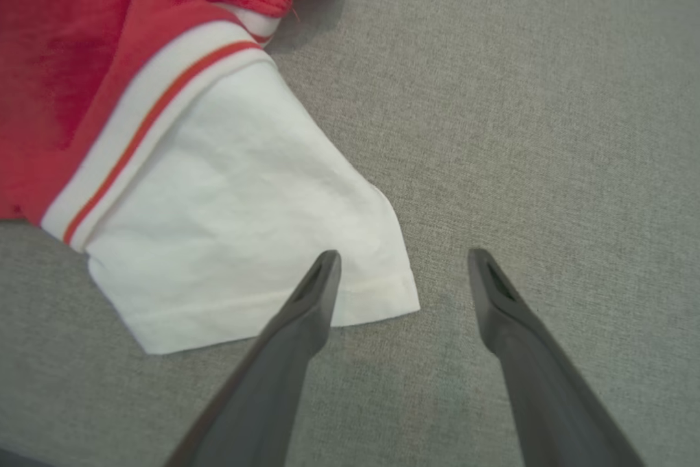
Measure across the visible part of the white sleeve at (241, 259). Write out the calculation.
Real size ~ 10.8 cm
Endpoints: (141, 344), (351, 166)
Size in pixels = sqrt((351 - 141)**2 + (344 - 166)**2) = 275 px
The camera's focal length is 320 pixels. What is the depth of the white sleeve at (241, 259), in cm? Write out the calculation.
Distance = focal length * real size / size in pixels = 320 * 10.8 / 275 = 12.6 cm
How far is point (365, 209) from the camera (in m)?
0.131
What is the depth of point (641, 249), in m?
0.168
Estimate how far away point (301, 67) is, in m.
0.163
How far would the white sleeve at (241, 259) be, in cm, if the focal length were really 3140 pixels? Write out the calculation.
Distance = focal length * real size / size in pixels = 3140 * 10.8 / 275 = 123.3 cm
